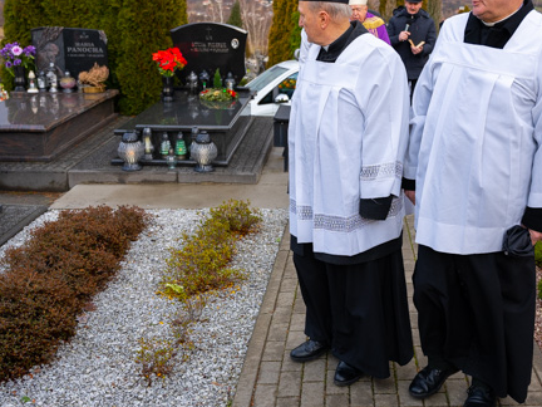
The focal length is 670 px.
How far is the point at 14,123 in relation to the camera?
901 centimetres

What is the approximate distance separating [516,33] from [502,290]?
4.26ft

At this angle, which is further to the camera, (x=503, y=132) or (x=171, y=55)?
(x=171, y=55)

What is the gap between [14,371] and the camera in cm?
427

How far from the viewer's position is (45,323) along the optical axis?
448 centimetres

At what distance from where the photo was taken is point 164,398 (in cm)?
400

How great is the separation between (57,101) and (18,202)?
120 inches

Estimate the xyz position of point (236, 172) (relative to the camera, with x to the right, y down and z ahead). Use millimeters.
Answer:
(-427, -396, 8552)

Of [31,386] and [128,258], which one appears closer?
[31,386]

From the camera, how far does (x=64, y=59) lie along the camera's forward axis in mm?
11885

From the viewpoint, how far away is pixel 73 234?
5.88m

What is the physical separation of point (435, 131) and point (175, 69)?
8.40m

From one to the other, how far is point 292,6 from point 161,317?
10.7 m

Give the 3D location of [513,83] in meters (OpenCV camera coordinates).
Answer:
(1.16, -0.57, 3.10)

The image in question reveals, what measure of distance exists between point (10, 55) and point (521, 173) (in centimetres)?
1033

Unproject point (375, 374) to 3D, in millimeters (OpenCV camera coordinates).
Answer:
(605, 979, 3840)

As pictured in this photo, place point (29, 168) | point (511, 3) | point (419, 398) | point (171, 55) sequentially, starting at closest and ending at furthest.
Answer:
point (511, 3) < point (419, 398) < point (29, 168) < point (171, 55)

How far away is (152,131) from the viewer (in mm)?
8898

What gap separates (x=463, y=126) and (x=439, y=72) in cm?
35

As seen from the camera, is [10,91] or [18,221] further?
[10,91]

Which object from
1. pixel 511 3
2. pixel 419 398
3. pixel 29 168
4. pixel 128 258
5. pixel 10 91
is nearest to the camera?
pixel 511 3

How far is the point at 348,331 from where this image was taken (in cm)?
384

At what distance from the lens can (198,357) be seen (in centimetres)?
446
